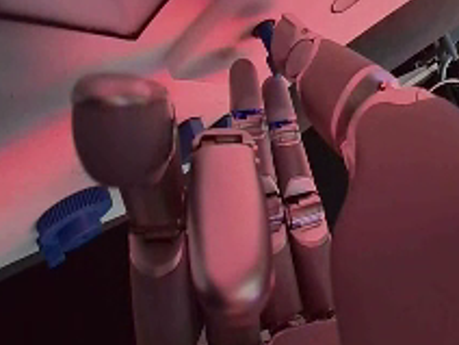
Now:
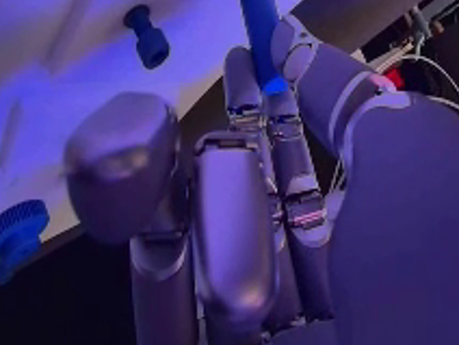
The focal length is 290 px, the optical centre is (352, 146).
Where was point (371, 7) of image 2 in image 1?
[418, 32]
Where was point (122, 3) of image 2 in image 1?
[259, 14]
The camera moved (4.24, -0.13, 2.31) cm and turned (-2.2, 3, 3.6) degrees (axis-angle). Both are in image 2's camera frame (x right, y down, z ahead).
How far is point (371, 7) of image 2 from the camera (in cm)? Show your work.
In image 1: (418, 32)
Lens distortion: too large to triangulate
Depth: about 40.4 cm
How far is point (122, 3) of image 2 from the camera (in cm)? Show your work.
In image 1: (259, 14)
Lens distortion: too large to triangulate
Depth: about 8.8 cm
